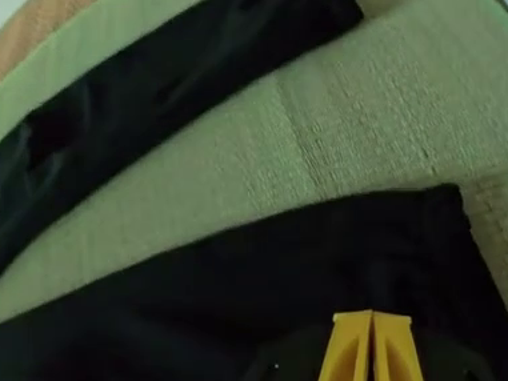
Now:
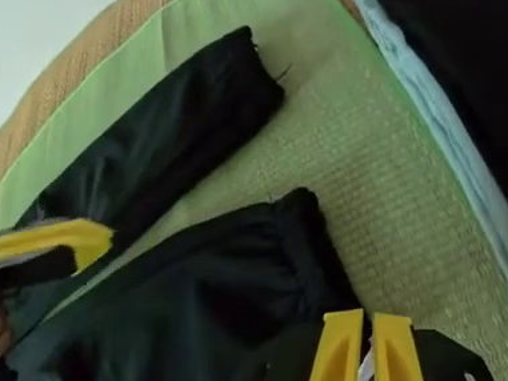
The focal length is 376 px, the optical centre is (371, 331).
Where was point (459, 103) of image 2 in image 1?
out of view
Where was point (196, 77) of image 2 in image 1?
[299, 2]
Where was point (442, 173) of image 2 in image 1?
out of view
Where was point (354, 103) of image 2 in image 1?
out of view
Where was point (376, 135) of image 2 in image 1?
out of view
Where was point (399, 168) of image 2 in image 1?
out of view
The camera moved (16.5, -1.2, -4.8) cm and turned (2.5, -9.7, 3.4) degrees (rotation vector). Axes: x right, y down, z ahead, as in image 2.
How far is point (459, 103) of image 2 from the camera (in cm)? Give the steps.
In image 1: out of view, so can't triangulate
Depth by eye ≈ 20.7 cm
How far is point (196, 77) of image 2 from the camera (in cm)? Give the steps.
In image 1: (299, 2)
Lens distortion: too large to triangulate
Depth by eye ≈ 35.6 cm
